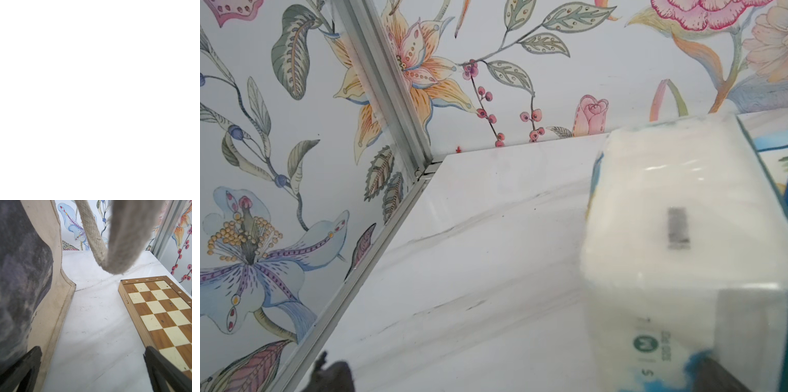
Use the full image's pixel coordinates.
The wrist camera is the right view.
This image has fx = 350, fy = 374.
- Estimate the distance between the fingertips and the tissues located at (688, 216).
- 6.1 cm.
